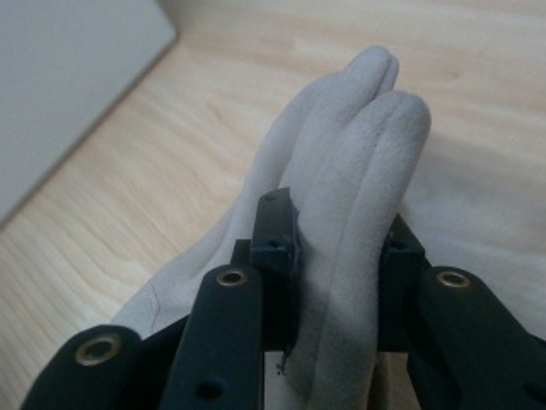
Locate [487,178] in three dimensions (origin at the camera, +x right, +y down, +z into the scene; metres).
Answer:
(0.084, -0.010, 0.142)

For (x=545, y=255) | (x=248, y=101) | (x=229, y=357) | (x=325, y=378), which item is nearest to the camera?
(x=229, y=357)

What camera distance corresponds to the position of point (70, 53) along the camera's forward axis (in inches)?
8.87

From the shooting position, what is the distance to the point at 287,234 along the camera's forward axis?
8.2 centimetres

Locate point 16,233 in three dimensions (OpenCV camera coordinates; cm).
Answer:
(-15.5, 1.7, 22.7)

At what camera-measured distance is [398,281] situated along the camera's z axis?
0.255 ft

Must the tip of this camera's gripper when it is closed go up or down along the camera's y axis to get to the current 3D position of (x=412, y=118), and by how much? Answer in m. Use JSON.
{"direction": "up", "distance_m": 0.025}

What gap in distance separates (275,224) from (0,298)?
194mm

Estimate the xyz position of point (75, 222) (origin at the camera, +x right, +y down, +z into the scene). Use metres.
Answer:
(-0.111, 0.010, 0.213)

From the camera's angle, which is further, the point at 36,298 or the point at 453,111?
the point at 36,298

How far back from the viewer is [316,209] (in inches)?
3.37

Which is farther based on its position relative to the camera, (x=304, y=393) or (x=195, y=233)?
(x=195, y=233)

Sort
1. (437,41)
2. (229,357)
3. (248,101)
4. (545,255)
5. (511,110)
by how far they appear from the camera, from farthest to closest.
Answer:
(248,101)
(437,41)
(511,110)
(545,255)
(229,357)

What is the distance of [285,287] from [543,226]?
0.341ft

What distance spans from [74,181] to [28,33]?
0.278 ft

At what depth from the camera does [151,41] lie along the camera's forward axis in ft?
0.845

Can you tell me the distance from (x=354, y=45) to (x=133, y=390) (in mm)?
201

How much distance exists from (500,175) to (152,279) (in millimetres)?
150

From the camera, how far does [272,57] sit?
0.740 ft

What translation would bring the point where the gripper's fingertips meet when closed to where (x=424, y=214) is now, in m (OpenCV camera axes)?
(0.047, -0.003, 0.032)

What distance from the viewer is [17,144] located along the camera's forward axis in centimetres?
22.4

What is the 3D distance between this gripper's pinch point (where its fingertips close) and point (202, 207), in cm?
8.8

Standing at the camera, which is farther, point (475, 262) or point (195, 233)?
point (195, 233)

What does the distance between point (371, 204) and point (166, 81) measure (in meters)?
0.213

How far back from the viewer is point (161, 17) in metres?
0.256

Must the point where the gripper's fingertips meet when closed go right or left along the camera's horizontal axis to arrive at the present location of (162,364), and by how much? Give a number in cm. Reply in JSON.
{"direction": "left", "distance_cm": 3.2}

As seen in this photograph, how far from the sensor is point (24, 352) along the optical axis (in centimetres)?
17.9
